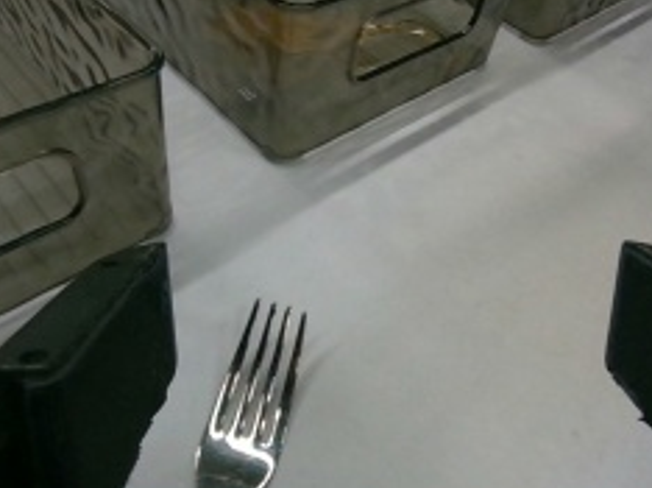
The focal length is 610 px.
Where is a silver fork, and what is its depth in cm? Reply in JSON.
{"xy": [249, 430], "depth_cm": 18.8}
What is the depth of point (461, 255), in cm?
24.5
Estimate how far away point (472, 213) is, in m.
0.26
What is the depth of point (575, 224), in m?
0.27
